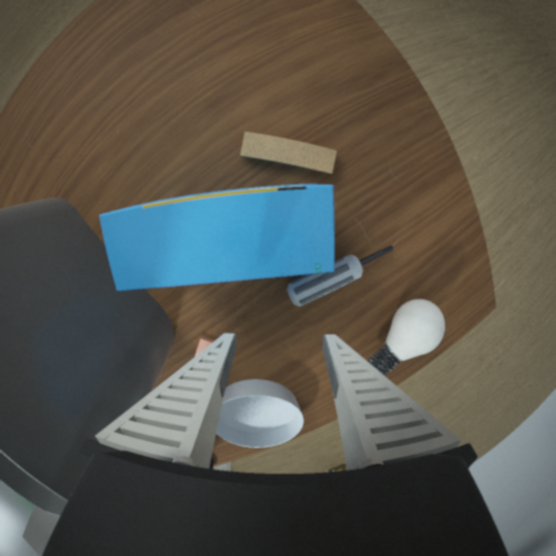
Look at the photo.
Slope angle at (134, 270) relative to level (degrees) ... 0
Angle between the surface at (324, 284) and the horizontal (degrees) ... 8
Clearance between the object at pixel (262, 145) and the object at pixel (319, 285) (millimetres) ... 64
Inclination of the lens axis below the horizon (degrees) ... 68
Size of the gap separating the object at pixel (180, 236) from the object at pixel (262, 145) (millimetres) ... 12
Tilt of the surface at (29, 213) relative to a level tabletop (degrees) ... 90
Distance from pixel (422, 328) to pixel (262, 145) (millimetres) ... 187
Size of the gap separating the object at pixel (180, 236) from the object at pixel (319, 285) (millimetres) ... 24
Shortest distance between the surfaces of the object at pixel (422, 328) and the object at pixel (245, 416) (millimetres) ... 83
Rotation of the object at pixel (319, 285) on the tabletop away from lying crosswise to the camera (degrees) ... 26
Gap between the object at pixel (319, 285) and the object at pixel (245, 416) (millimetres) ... 94
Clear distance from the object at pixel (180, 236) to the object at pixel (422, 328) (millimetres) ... 103
